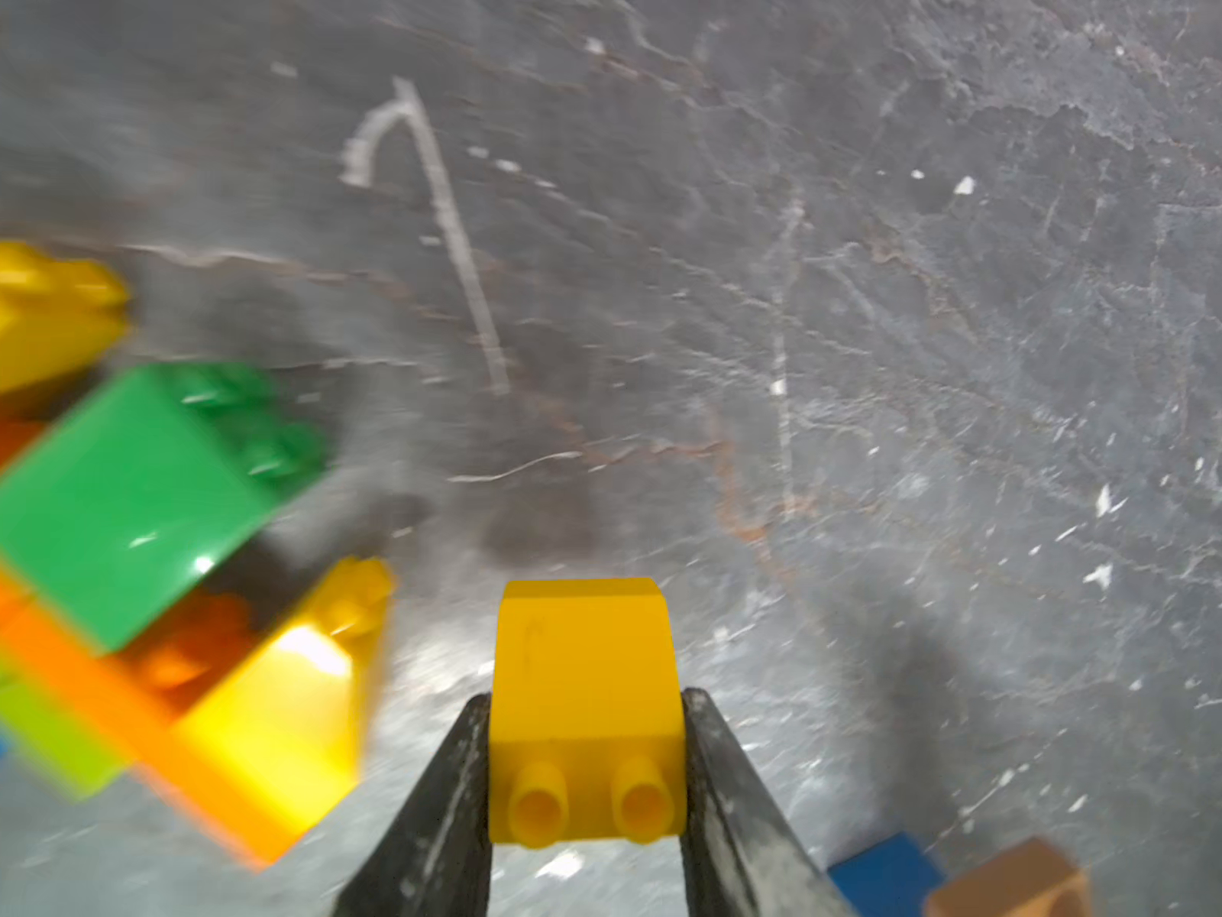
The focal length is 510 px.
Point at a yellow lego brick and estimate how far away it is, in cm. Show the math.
Location: (585, 769)
Edges: (491, 715), (682, 711)
Apparent size = √((682 − 491)² + (715 − 711)²) = 191 px
Physical size ≈ 3.0 cm
Depth = focal length × physical size / apparent size = 510 × 3.0 / 191 = 8.0 cm
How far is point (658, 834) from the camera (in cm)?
7.5
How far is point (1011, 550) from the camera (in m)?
0.164
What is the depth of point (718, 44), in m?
0.128
